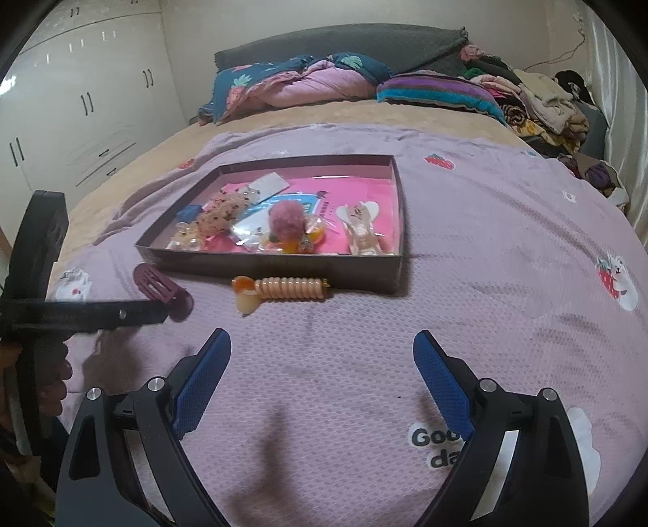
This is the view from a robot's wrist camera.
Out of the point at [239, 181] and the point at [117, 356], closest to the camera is the point at [117, 356].
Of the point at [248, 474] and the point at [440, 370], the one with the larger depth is the point at [248, 474].
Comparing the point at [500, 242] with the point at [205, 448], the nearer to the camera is the point at [205, 448].
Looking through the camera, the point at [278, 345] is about 18 centimetres away.
